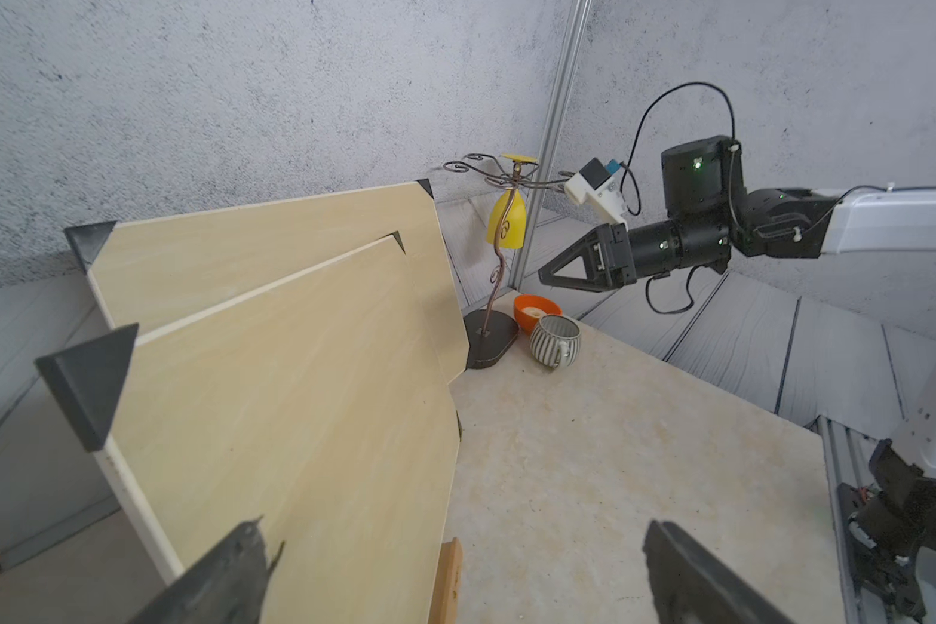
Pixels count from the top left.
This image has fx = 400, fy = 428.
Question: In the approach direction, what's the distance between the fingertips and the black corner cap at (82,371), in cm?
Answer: About 4.1 centimetres.

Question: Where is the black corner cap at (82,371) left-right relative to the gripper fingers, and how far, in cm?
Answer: Should be 11.4 centimetres left.

